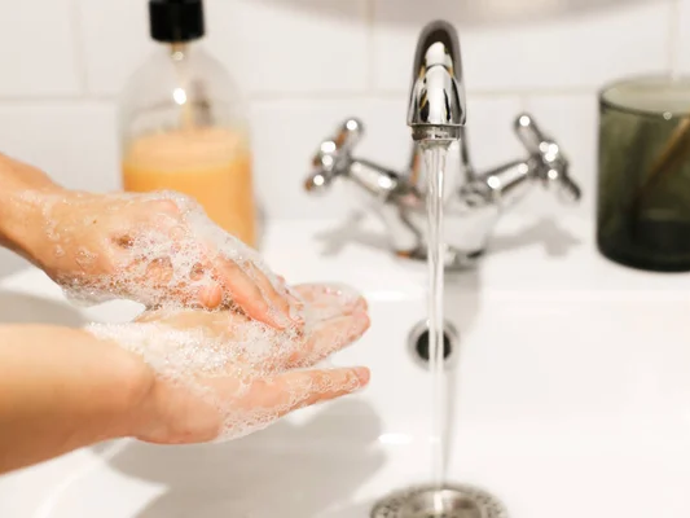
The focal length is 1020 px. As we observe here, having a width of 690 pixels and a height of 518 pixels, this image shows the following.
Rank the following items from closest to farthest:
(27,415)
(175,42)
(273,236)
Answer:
(27,415) → (175,42) → (273,236)

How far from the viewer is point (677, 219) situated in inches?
26.2

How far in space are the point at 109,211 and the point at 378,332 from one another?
20cm

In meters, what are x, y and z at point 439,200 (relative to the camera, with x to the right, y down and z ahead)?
(0.05, -0.03, 0.55)

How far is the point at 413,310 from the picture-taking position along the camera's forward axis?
65 cm

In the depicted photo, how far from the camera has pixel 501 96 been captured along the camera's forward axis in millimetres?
702

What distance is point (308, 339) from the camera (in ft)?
1.78

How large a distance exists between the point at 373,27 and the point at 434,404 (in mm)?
255

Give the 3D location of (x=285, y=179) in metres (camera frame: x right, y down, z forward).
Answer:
(-0.04, -0.06, 0.73)

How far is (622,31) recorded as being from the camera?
0.68 metres

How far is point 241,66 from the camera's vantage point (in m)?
0.70

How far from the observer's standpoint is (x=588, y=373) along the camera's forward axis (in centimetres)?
65

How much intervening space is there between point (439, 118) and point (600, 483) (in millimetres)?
258

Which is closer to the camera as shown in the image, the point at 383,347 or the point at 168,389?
the point at 168,389

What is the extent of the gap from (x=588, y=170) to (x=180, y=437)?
0.41m

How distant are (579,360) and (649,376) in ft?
0.15

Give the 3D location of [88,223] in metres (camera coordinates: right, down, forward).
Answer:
(-0.13, -0.02, 0.54)

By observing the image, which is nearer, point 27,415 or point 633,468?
point 27,415

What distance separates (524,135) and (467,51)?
84 millimetres

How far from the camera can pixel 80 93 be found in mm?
718

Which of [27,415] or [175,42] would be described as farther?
[175,42]

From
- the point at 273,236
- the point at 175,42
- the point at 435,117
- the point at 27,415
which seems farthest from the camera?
the point at 273,236

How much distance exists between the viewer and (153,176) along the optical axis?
0.63m
